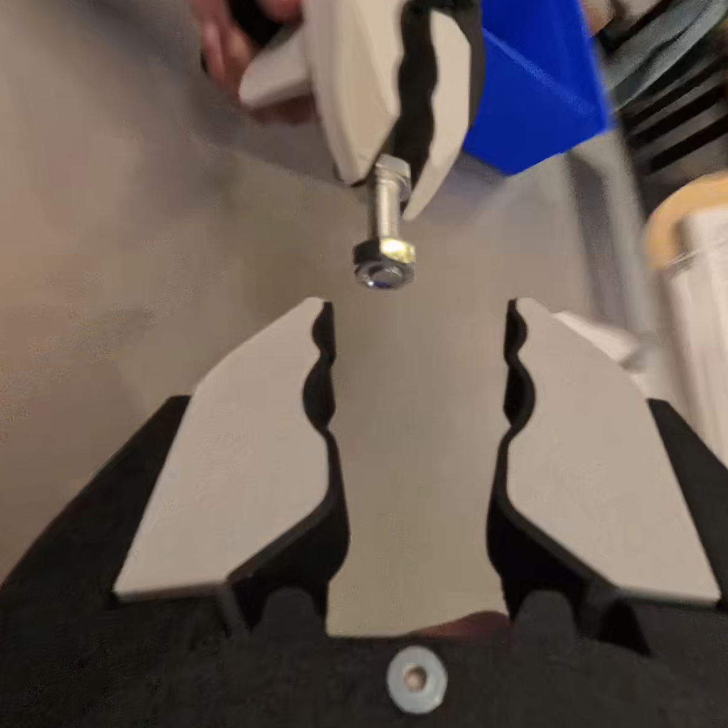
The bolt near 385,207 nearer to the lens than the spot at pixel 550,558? nope
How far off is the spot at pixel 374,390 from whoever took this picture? 12.3 in
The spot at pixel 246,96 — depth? 6.5 in
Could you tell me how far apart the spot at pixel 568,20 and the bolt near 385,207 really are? 18.0 in
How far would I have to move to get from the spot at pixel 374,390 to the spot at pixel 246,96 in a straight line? 7.3 in
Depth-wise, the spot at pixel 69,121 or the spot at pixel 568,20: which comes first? the spot at pixel 69,121
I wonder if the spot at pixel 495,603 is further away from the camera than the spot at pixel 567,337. yep
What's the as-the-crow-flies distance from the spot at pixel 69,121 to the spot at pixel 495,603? 14.4 in
